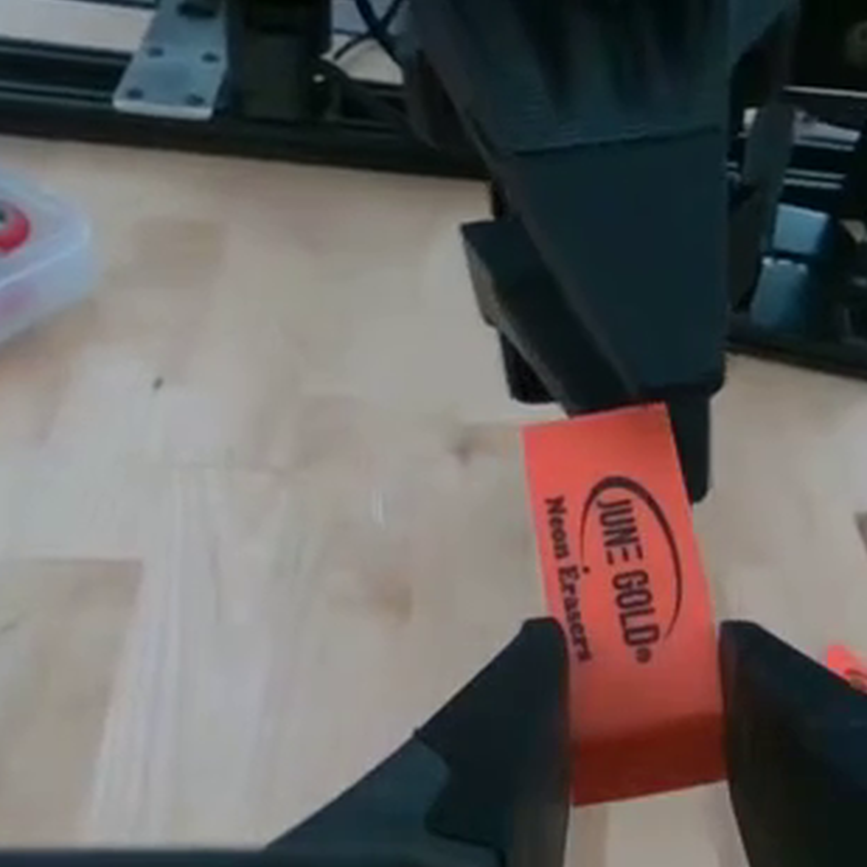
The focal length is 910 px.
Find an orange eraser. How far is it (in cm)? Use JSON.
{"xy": [624, 573], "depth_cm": 11.1}
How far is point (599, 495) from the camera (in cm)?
11.6
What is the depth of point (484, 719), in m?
0.08
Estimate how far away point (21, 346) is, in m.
0.38
